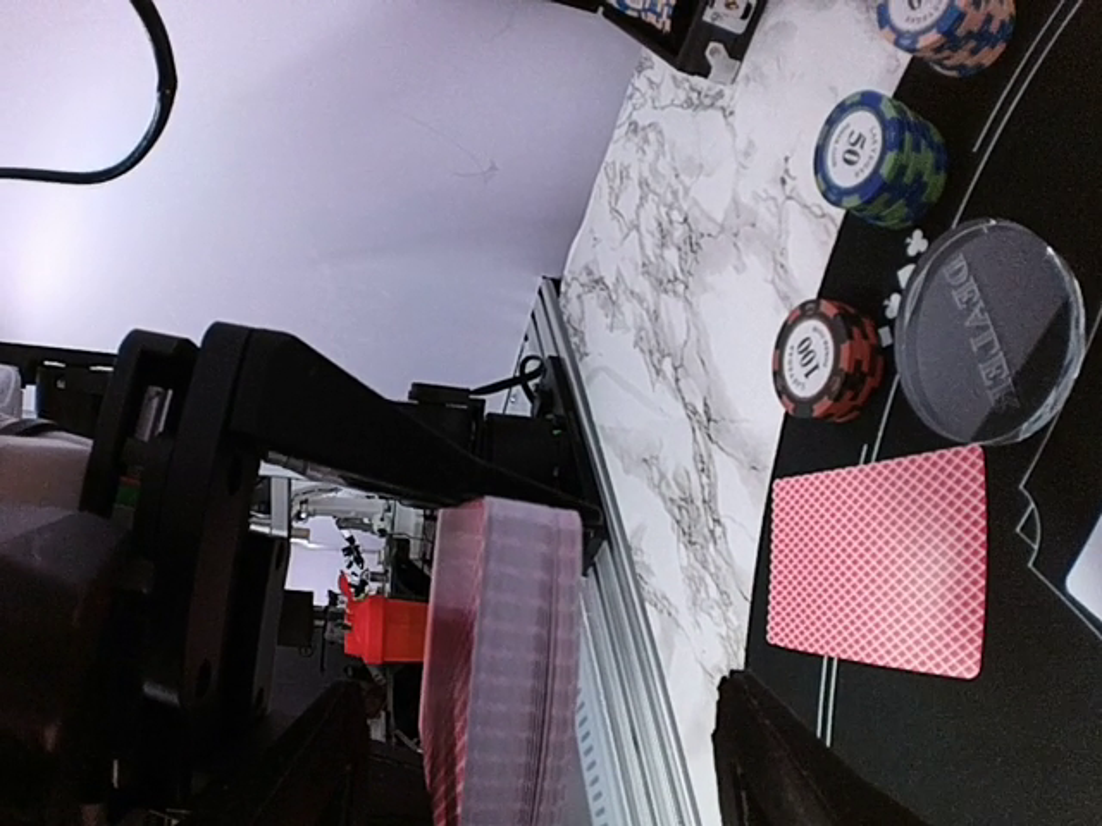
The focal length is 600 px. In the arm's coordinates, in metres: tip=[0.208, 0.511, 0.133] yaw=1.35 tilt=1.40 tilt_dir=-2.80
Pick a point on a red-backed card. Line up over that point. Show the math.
Red-backed card: at (879, 567)
Where the gripper would land: (543, 709)
Error right in the picture ≈ -0.020 m, after correcting for the viewing angle (in raw pixels, the point is right of the landing spot)
Error up in the picture ≈ 0.034 m
Picture right, in the arm's axes = (cos(yaw), sin(yaw)) = (cos(1.35), sin(1.35)) = (0.219, 0.976)
Picture up, in the arm's axes = (-sin(yaw), cos(yaw)) = (-0.976, 0.219)
Move = error right × picture right + error up × picture up = -0.020 × (0.219, 0.976) + 0.034 × (-0.976, 0.219) = (-0.038, -0.012) m
Target = tip + move = (0.208, 0.511) + (-0.038, -0.012) = (0.170, 0.499) m
Distance to move = √((-0.038)² + (-0.012)²) = 0.040 m
Already lined up (within 0.02 m)? 0.040 ≥ 0.02, so no
